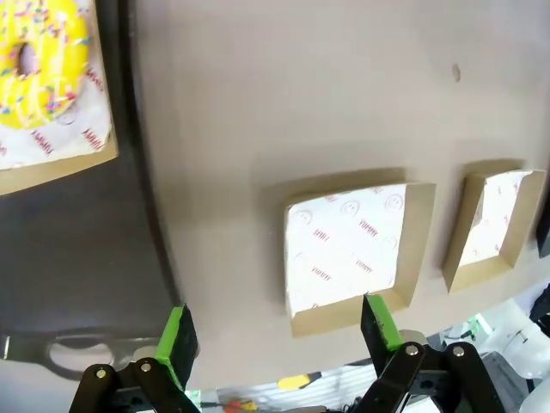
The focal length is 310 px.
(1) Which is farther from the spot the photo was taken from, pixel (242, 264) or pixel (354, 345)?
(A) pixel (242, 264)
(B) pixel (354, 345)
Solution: B
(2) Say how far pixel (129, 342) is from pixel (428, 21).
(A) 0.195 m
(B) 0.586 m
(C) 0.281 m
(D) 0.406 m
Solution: D
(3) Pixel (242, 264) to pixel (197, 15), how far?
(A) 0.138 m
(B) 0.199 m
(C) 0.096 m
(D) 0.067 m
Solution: B
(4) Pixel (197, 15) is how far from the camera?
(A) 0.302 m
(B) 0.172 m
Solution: B
